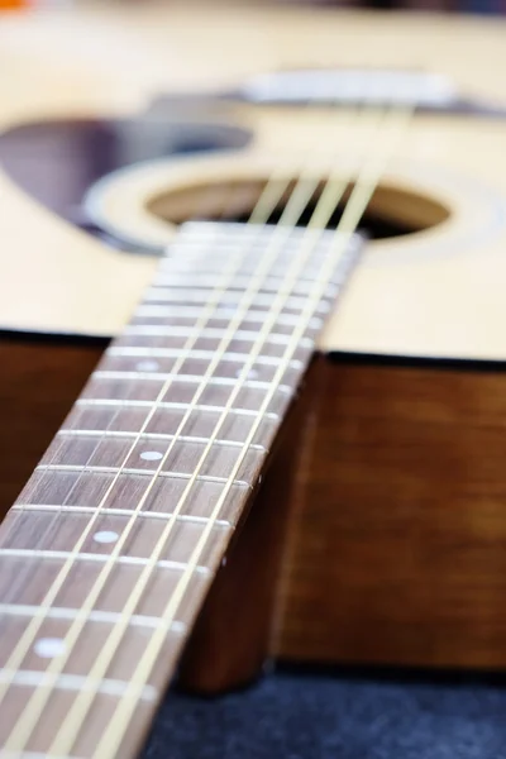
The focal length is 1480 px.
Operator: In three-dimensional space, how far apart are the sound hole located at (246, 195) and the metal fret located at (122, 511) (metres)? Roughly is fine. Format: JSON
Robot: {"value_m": 0.24}
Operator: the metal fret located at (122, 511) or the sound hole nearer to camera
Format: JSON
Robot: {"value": "metal fret"}
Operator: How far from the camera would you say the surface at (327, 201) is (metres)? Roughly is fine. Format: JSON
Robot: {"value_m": 0.51}
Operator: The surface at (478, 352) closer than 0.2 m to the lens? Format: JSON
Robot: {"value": false}
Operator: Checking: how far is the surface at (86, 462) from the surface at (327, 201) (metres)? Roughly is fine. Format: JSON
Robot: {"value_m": 0.21}
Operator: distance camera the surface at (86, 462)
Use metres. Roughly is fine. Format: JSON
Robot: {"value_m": 0.33}
